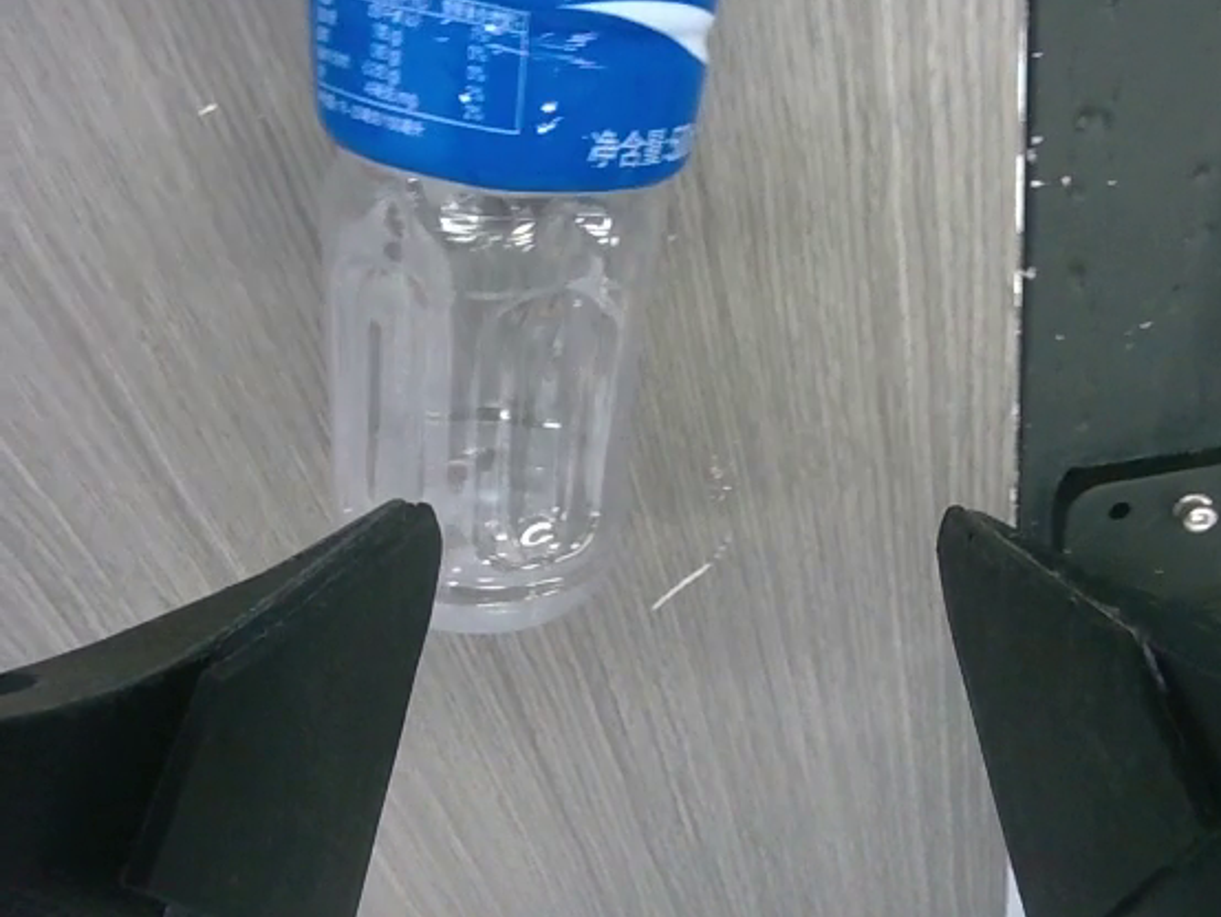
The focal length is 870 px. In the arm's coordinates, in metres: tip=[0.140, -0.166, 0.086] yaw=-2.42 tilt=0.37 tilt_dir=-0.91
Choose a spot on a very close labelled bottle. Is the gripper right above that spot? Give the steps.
Very close labelled bottle: at (512, 29)
Where the gripper would land: (683, 339)
Error right in the image ≈ -0.025 m
Error up in the image ≈ 0.076 m
Image right, in the arm's axes = (cos(yaw), sin(yaw)) = (cos(-2.42), sin(-2.42)) = (-0.751, -0.661)
Image up, in the arm's axes = (-sin(yaw), cos(yaw)) = (0.661, -0.751)
Move = error right * image right + error up * image up = -0.025 * (-0.751, -0.661) + 0.076 * (0.661, -0.751) = (0.069, -0.041) m
Target = tip + move = (0.140, -0.166) + (0.069, -0.041) = (0.209, -0.207) m
Distance to move = sqrt(0.069^2 + (-0.041)^2) = 0.080 m
Lined up (within 0.02 m)? 0.080 >= 0.02, so no
